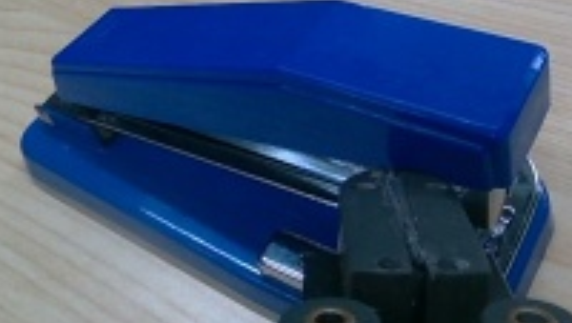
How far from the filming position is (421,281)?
76mm

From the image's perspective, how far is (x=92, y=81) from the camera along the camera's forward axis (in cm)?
15.3

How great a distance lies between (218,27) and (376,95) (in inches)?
2.00

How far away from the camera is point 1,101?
0.204m

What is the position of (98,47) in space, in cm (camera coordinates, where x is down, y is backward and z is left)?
(-2.7, -15.6, 4.5)

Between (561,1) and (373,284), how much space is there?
0.155 m

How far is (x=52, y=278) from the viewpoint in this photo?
6.09 inches

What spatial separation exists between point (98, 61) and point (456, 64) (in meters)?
0.084

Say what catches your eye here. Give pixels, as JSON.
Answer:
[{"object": "stapler", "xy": [290, 130]}]

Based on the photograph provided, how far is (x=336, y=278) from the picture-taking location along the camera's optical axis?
0.085m

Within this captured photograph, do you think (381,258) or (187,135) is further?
(187,135)

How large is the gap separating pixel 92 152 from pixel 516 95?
0.112 metres

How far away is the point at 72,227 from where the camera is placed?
0.540 feet

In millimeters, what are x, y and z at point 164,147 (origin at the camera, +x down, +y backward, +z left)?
(-3, -156, 29)

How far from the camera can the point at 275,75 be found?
10.5 cm

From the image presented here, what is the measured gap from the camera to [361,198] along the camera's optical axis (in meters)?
0.094

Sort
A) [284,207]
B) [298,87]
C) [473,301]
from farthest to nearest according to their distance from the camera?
[284,207] → [298,87] → [473,301]

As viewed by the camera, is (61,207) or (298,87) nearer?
(298,87)
